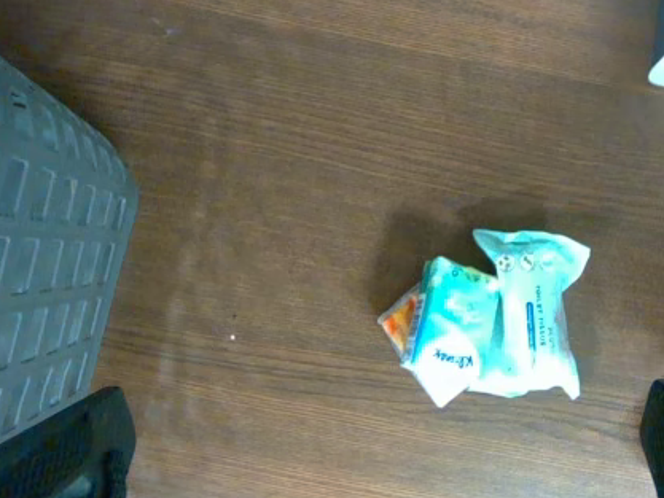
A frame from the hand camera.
Which direction, right or left, do you sweep the packet near (540, 260) to get it farther from the gripper, as the camera sees it?
Right
Which half of the photo should I crop off to keep the part of the grey crate near (10, 194), right or left?
Right
